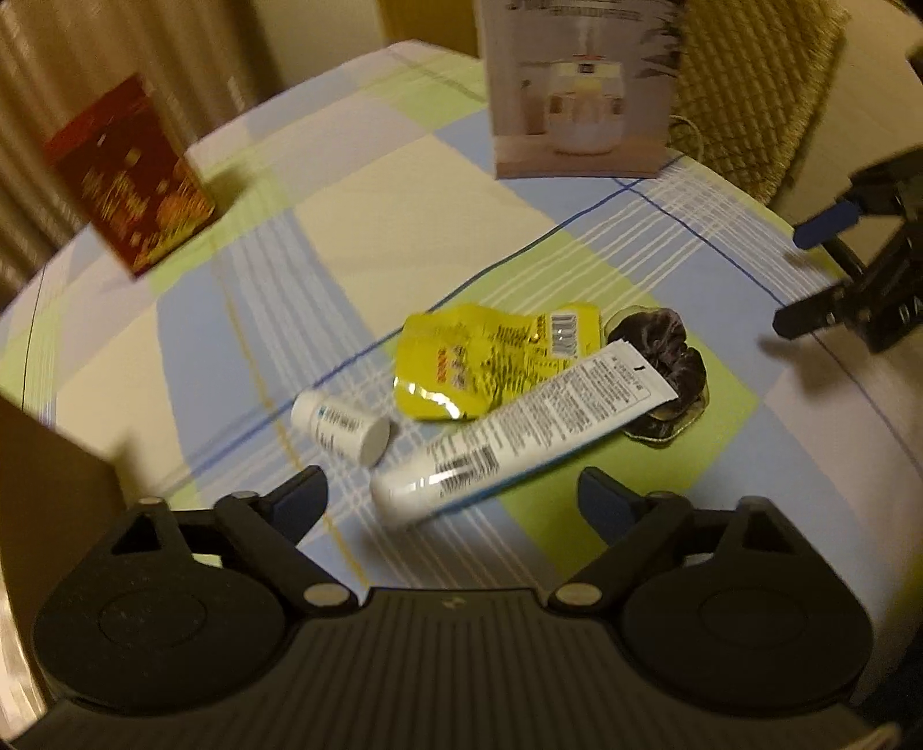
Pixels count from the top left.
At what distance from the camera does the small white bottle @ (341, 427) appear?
191 millimetres from the camera.
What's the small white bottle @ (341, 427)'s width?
Best guess: 27 millimetres.
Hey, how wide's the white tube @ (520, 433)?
Approximately 31 millimetres.
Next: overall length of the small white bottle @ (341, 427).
51 millimetres, roughly.
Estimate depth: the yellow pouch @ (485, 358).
It's 208 millimetres away.
